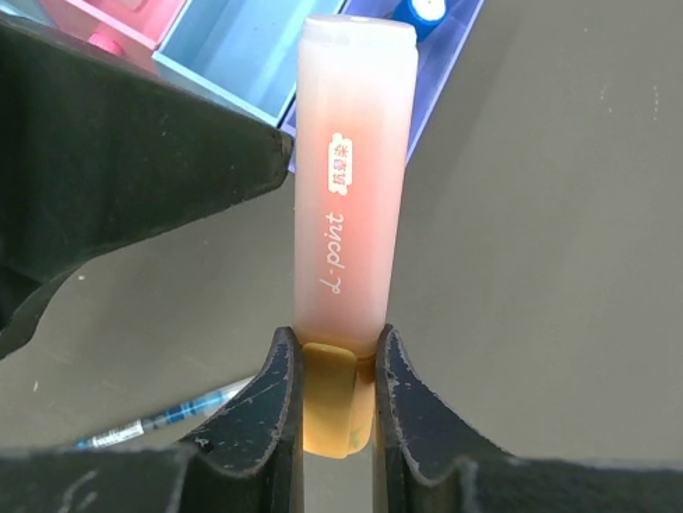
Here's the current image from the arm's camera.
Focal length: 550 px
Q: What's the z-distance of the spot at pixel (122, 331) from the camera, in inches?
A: 13.9 in
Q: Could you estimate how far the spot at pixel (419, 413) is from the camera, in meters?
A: 0.088 m
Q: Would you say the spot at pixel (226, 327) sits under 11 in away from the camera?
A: Nope
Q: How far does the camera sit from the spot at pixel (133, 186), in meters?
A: 0.135 m
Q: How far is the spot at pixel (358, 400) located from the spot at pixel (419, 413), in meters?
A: 0.055 m
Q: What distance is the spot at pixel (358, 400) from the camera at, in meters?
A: 0.142 m
